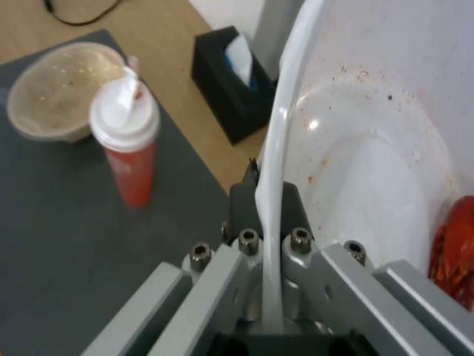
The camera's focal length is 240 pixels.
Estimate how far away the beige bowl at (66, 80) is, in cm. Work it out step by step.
Actual size ≈ 19.8 cm
Endpoints: (35, 139), (87, 42)
Size in the image = √((87 − 35)² + (139 − 42)²) = 110 px
Distance from the camera = focal length × actual size / size in the image = 240 × 19.8 / 110 = 43.2 cm
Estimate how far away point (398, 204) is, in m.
0.181
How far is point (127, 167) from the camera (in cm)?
36.1
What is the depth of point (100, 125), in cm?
31.7
